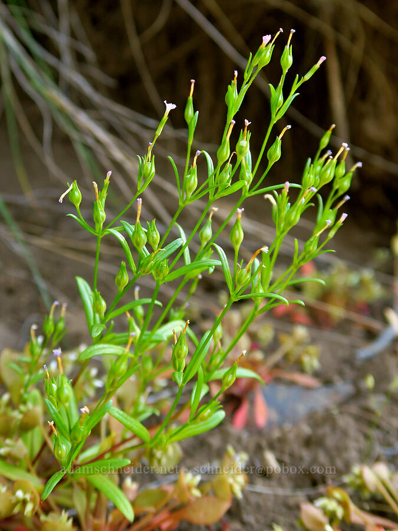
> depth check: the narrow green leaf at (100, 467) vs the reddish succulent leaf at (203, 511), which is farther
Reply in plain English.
Ranking the narrow green leaf at (100, 467) and the reddish succulent leaf at (203, 511) by depth, the farther comes out as the reddish succulent leaf.
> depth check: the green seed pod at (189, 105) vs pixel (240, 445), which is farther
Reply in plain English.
Ranking the green seed pod at (189, 105) and pixel (240, 445) by depth, the farther comes out as pixel (240, 445).
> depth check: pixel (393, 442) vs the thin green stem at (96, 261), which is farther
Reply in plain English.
Ranking pixel (393, 442) and the thin green stem at (96, 261) by depth, the farther comes out as pixel (393, 442).
